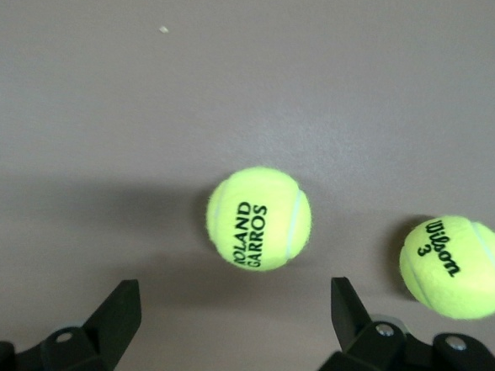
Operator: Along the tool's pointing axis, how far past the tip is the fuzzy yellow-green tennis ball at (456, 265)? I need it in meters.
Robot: Approximately 0.034 meters.
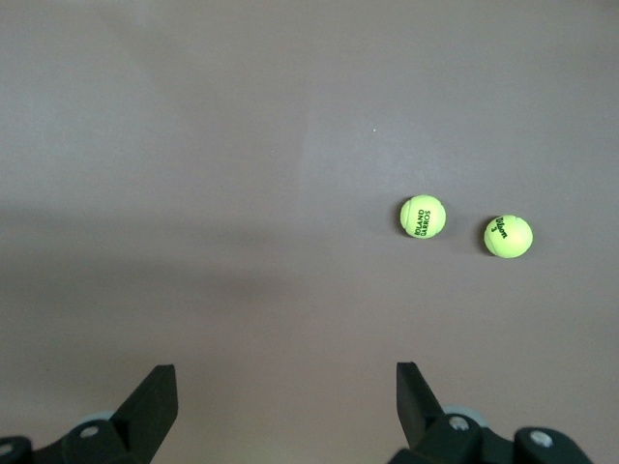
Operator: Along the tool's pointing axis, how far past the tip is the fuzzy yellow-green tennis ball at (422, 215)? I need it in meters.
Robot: Approximately 0.407 meters.
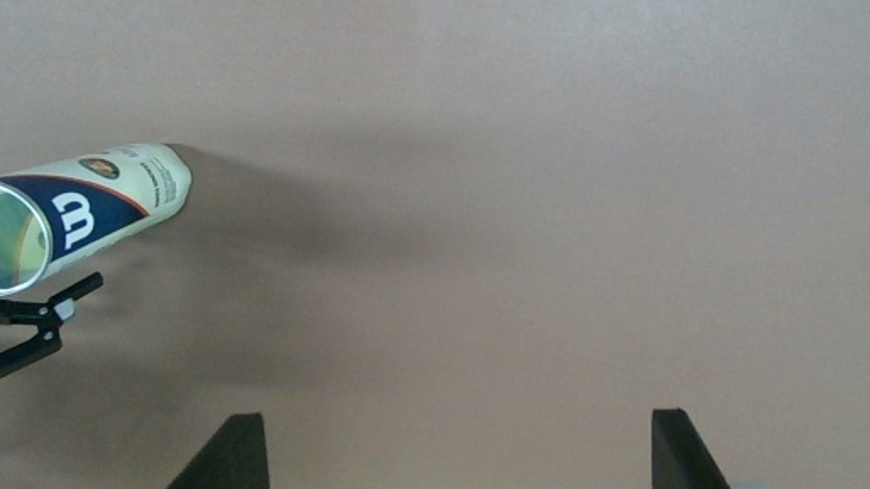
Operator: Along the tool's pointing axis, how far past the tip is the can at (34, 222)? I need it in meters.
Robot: Approximately 0.279 meters.
